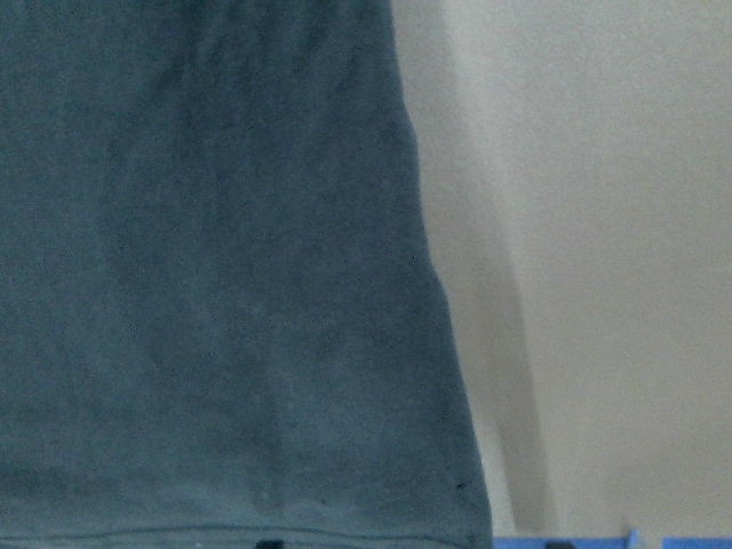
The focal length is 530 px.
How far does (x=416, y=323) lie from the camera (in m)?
0.15

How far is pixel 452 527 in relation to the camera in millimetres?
155

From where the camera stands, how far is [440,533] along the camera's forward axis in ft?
0.51

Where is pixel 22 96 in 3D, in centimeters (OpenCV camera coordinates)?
(-11.6, -5.9, 17.7)

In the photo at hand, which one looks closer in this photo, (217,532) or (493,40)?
(493,40)

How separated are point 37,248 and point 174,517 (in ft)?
0.34

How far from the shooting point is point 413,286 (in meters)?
0.15

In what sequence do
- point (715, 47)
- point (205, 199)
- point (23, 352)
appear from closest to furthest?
point (715, 47) → point (205, 199) → point (23, 352)

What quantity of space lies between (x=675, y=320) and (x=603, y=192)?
40 millimetres

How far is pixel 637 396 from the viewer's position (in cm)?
14.7

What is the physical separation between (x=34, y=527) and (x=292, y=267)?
0.457 feet

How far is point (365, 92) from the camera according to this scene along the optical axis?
14.9 centimetres

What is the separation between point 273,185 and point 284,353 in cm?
5.1

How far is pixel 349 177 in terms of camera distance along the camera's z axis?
0.15 meters

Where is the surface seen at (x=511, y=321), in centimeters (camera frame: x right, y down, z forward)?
(4.1, 1.4, 15.2)

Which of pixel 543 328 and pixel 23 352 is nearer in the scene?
pixel 543 328

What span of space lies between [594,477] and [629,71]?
113 millimetres

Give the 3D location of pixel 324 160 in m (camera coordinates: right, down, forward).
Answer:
(-0.013, -0.033, 0.155)

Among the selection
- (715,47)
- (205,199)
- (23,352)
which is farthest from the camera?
(23,352)

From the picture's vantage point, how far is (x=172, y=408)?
17.6 cm

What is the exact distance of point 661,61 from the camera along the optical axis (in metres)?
0.14

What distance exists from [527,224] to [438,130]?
36 mm

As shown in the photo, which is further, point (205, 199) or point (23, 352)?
point (23, 352)
